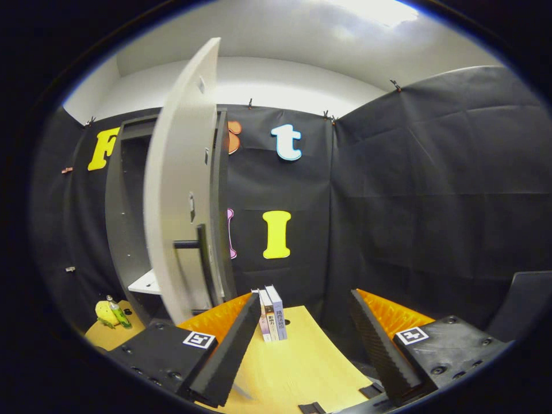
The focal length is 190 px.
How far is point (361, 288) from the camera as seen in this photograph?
83.7cm

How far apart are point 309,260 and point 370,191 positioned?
577mm

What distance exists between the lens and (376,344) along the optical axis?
0.063m

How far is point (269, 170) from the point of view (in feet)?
3.407

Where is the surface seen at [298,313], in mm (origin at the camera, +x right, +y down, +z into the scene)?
(92, 606, 790)

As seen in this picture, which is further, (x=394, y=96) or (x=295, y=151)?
(x=295, y=151)

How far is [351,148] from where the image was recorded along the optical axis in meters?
0.979

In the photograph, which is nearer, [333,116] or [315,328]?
[315,328]

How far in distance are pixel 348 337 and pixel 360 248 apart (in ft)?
2.304

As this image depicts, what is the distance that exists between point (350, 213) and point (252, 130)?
0.783 metres

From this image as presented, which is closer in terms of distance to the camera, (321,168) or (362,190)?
(362,190)

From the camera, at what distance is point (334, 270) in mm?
1028

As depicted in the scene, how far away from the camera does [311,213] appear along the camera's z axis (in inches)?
42.37

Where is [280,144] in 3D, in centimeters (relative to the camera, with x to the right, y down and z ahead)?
(1.5, -42.1, 104.6)

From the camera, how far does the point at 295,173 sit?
1068 millimetres

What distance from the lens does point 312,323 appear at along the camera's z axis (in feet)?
2.269

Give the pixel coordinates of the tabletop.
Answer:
(301, 368)

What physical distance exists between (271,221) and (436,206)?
0.810 meters
